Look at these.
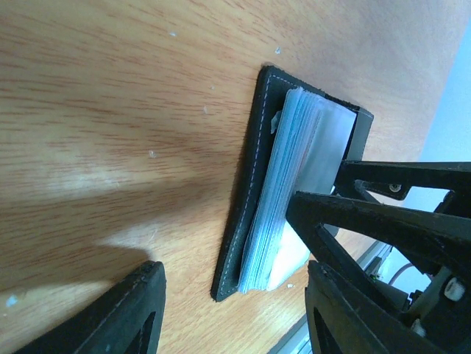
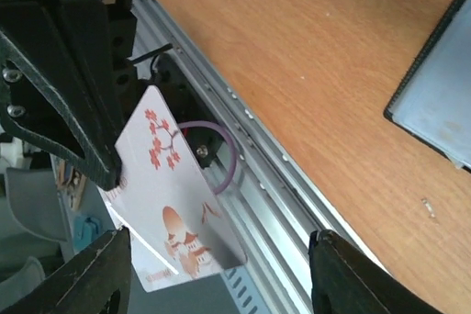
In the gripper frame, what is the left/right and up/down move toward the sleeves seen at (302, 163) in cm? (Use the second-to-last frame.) Right by 3.0cm, up by 2.0cm
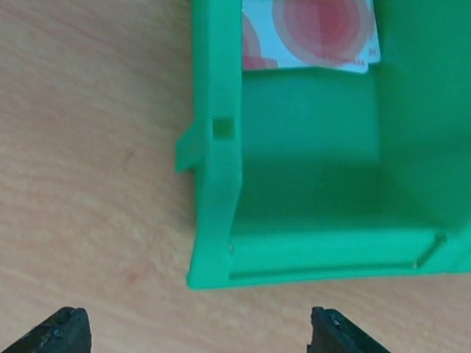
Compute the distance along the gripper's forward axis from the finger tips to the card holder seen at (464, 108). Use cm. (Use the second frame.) 13.6cm
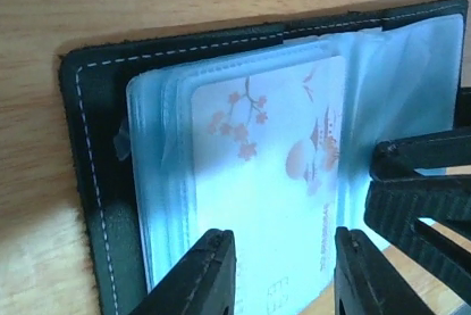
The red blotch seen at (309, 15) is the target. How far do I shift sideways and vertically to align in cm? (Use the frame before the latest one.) Right by 5.4cm, up by 5.9cm
